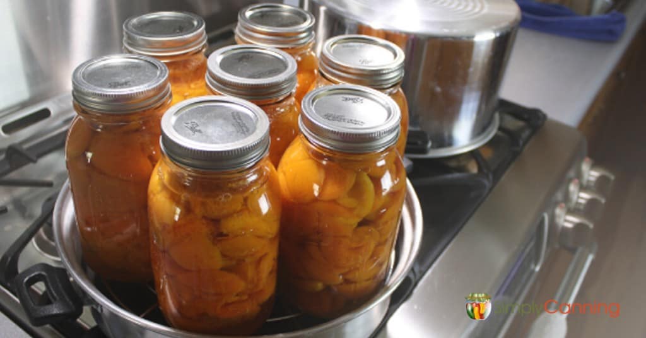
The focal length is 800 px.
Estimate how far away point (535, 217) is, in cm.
89.6
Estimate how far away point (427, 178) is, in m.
0.901
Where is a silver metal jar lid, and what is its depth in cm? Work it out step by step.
Pixel: (215, 133)
Endpoints: (162, 132), (268, 134)
Apparent size = √((268 − 162)² + (134 − 132)²) = 106 px
Actual size ≈ 7.3 cm
Distance from the camera = focal length × actual size / apparent size = 800 × 7.3 / 106 = 55.1 cm
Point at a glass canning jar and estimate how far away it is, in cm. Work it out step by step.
Pixel: (340, 199)
Endpoints: (326, 317), (353, 84)
Apparent size = √((353 − 326)² + (317 − 84)²) = 235 px
Actual size ≈ 17.7 cm
Distance from the camera = focal length × actual size / apparent size = 800 × 17.7 / 235 = 60.3 cm
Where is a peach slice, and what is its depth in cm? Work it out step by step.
Pixel: (212, 282)
Endpoints: (172, 277), (245, 285)
Apparent size = √((245 − 172)² + (285 − 277)²) = 73 px
Actual size ≈ 5.3 cm
Distance from the camera = focal length × actual size / apparent size = 800 × 5.3 / 73 = 58.1 cm
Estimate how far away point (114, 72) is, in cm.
59.7
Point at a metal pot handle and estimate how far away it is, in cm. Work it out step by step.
Pixel: (52, 295)
Endpoints: (19, 273), (77, 317)
Apparent size = √((77 − 19)² + (317 − 273)²) = 73 px
Actual size ≈ 5.7 cm
Distance from the camera = focal length × actual size / apparent size = 800 × 5.7 / 73 = 62.5 cm
